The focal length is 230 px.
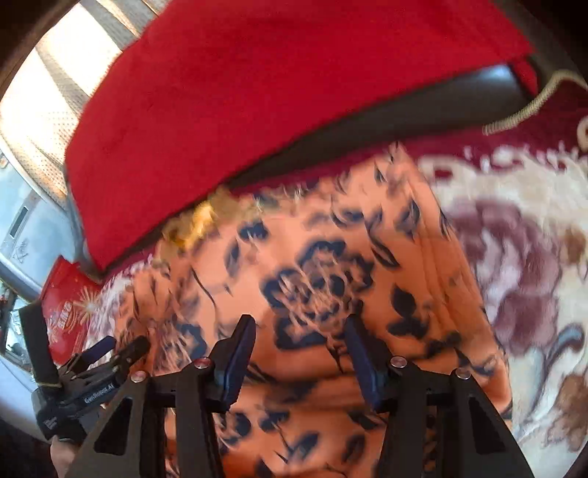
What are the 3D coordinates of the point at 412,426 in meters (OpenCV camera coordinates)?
(0.033, 0.049, 0.044)

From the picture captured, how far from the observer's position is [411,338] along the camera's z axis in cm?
11.3

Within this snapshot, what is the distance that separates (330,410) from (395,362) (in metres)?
0.064

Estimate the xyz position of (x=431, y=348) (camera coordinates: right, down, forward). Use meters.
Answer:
(0.077, 0.053, 0.103)

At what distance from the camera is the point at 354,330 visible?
3.97 inches

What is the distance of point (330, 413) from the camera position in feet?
0.354

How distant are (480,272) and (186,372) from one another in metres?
0.180

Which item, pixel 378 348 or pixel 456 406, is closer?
pixel 456 406

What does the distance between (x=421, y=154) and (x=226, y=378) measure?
0.259 m

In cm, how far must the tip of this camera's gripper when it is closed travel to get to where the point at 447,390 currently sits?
9.1

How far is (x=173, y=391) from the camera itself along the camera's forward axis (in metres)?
0.062

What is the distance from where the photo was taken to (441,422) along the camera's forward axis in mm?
54

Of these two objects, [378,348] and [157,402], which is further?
[378,348]

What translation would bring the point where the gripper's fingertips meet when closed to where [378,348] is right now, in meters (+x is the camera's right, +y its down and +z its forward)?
(0.034, 0.004, -0.043)

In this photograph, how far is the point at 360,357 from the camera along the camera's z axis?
0.087 m

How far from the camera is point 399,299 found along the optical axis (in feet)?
0.417

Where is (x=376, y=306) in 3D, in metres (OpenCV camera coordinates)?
(0.049, 0.032, 0.130)

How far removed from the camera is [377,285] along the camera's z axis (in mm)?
137

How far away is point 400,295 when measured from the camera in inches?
5.04

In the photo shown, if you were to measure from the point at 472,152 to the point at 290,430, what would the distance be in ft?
0.988

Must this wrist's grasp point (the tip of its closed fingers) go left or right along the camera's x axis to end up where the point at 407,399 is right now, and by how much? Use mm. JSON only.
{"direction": "right", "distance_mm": 35}

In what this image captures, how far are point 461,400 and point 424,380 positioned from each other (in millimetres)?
18
